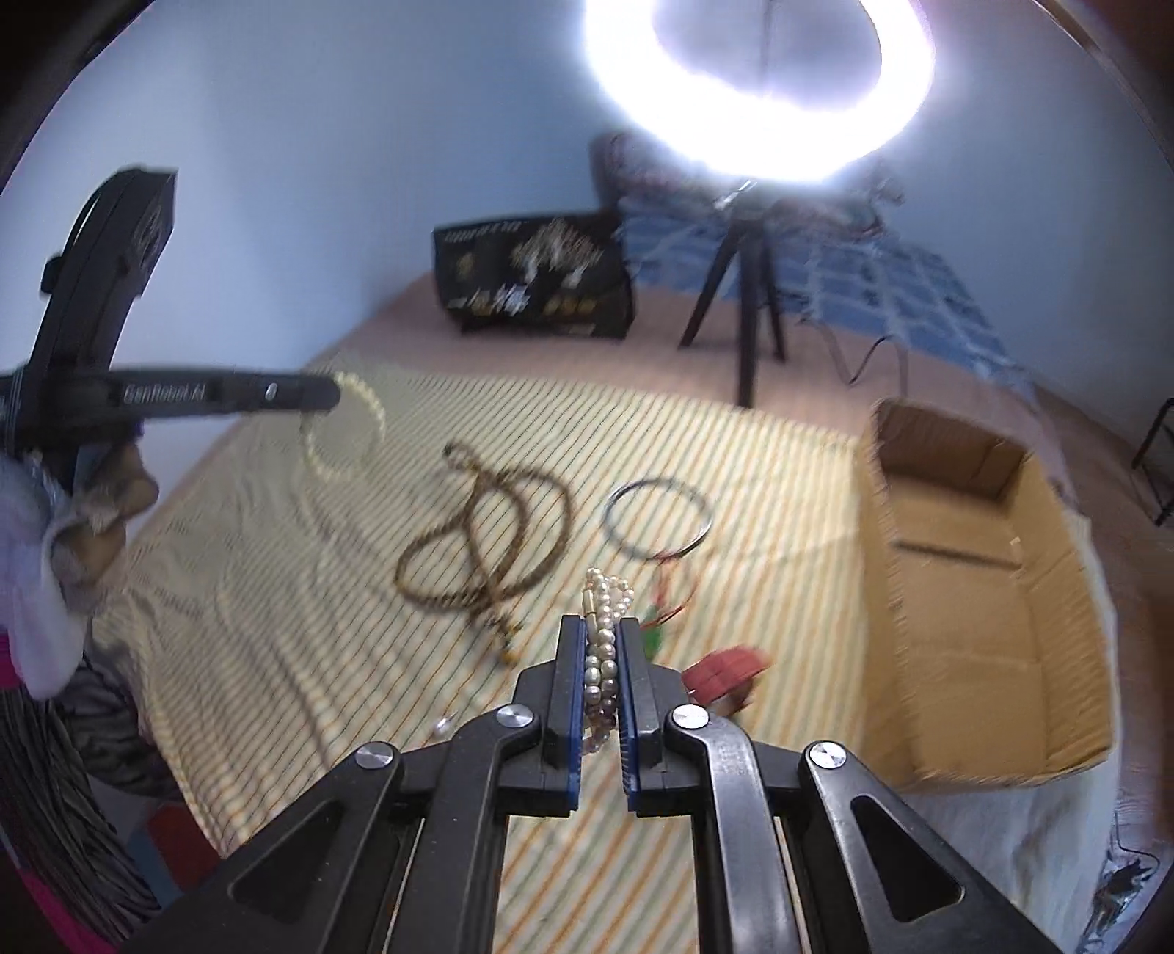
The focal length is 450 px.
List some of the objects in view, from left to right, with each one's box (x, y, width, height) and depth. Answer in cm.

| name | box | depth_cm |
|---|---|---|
| brown braided rope | [394, 442, 180, 220] | 26.5 |
| blue patterned blanket | [621, 201, 414, 204] | 68.0 |
| red string | [642, 555, 56, 74] | 26.8 |
| black tripod | [679, 183, 107, 225] | 31.8 |
| red fabric item | [682, 647, 87, 60] | 17.4 |

